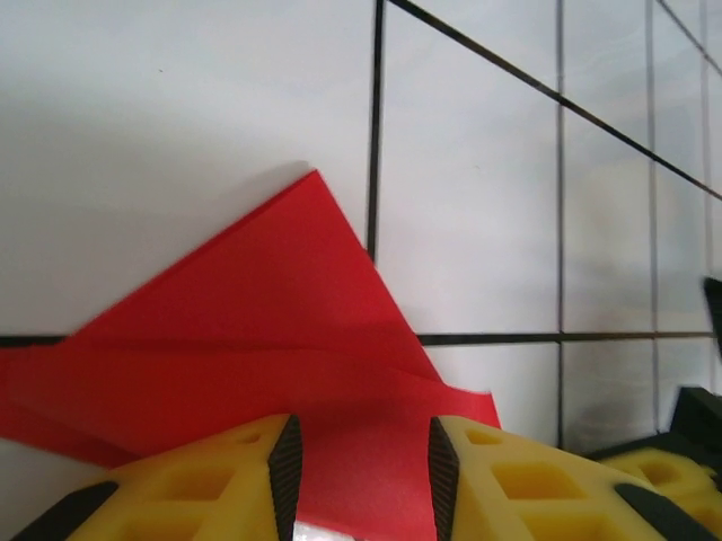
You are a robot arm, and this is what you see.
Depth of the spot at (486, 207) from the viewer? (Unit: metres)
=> about 0.153 m
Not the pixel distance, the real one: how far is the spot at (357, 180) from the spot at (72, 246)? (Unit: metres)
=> about 0.067 m
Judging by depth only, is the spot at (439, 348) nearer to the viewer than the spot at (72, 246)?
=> no
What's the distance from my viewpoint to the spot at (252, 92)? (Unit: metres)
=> about 0.102 m
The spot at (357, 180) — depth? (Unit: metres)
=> about 0.119 m
